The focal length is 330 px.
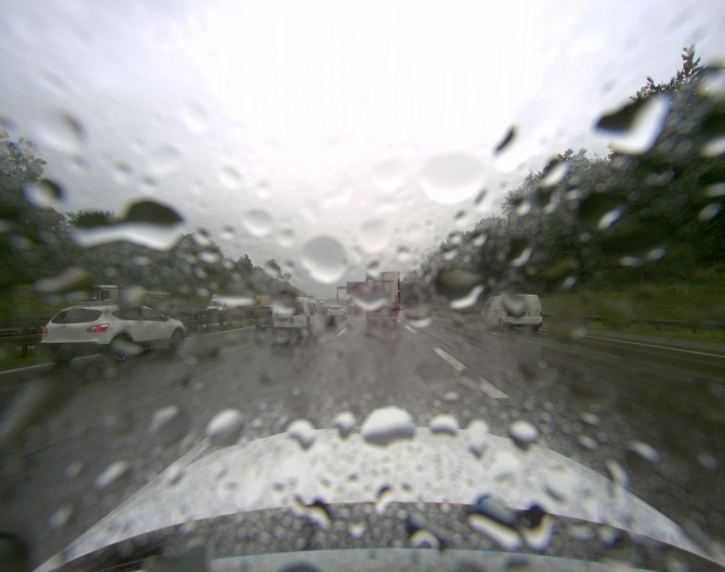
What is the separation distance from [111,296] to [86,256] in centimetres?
4242

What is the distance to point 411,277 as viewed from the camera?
24909 mm

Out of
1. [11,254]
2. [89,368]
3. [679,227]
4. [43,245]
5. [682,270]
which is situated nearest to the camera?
[89,368]

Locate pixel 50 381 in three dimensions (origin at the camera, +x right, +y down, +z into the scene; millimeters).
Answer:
(-7657, 2347, 8354)

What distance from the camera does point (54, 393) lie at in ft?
27.2

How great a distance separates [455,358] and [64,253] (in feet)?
233

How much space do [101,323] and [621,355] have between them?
14.3 m

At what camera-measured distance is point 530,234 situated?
49.3m

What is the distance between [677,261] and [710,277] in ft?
19.5

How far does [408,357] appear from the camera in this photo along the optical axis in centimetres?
2436

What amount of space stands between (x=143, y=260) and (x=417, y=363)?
8223 cm

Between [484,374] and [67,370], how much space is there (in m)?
10.0

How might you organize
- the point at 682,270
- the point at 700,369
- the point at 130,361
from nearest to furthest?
the point at 700,369 → the point at 130,361 → the point at 682,270

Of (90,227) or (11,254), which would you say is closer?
(11,254)

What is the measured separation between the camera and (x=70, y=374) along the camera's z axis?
841 cm

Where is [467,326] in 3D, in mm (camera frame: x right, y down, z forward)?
(6797, 2595, 20678)

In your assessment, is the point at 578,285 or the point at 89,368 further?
the point at 578,285

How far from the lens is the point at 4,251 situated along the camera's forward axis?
4699 cm

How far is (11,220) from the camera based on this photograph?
142 ft

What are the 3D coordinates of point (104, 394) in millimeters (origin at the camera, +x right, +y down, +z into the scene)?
(-6699, 2813, 8774)

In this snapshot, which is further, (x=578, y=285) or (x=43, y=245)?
(x=43, y=245)

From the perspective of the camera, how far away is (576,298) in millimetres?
27428

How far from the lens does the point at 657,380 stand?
19.6ft
